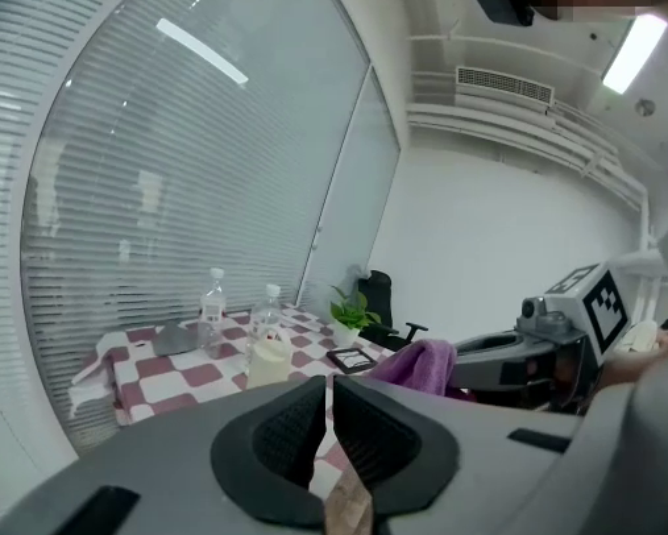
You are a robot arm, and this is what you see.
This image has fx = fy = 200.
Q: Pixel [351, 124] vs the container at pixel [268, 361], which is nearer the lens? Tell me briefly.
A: The container at pixel [268, 361] sits closer.
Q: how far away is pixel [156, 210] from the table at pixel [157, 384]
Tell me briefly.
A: Close to 16.8 inches.
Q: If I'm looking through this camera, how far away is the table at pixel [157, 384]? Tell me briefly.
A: The camera is 10.9 inches from the table at pixel [157, 384].
